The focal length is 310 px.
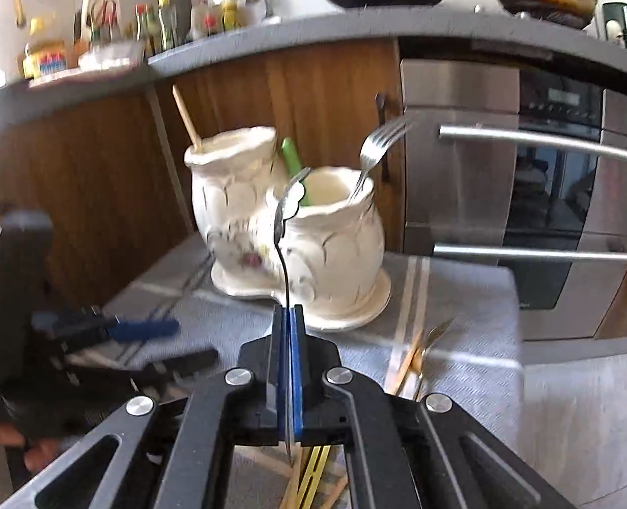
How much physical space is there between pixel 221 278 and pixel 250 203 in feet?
0.353

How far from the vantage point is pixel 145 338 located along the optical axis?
21.1 centimetres

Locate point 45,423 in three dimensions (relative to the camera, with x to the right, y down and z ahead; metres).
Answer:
(-0.121, 0.082, 0.088)

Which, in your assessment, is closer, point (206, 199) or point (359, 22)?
point (206, 199)

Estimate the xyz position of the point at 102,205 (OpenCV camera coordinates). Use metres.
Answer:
(-0.360, -0.081, 0.444)

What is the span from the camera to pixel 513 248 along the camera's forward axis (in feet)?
1.629

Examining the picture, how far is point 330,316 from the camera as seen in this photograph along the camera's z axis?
9.87 inches

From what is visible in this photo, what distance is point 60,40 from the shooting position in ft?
1.735

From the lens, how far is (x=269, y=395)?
0.257 feet

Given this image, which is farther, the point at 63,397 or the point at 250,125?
the point at 250,125

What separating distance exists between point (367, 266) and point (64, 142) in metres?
0.474

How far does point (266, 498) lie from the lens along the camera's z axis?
15.0 centimetres

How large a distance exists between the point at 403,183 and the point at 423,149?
0.070 metres

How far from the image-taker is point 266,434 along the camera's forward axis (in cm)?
6.9

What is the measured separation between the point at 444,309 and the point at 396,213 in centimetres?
31.1

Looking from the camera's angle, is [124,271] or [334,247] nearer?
[334,247]

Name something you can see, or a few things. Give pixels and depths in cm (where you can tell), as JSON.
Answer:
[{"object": "silver fork", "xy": [377, 150], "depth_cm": 21.9}, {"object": "slim silver spoon", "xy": [278, 226]}]

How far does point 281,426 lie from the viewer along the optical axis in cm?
7.0
